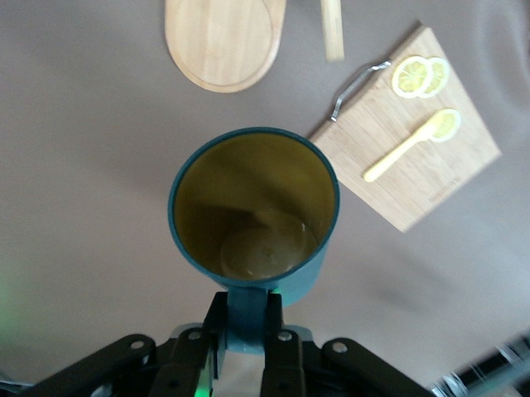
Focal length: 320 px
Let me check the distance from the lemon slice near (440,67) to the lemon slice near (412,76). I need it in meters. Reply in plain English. The actual distance between the lemon slice near (440,67) and the lemon slice near (412,76) is close to 0.046 m.
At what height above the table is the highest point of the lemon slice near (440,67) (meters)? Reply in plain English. Measured up from the table, the highest point of the lemon slice near (440,67) is at 0.019 m.
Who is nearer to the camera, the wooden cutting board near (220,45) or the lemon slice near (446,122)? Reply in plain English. Of the wooden cutting board near (220,45) and the lemon slice near (446,122), the one in front from the camera's view is the wooden cutting board.
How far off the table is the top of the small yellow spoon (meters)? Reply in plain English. The top of the small yellow spoon is 0.022 m above the table.
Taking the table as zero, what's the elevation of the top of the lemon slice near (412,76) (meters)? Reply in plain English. The top of the lemon slice near (412,76) is 0.020 m above the table.
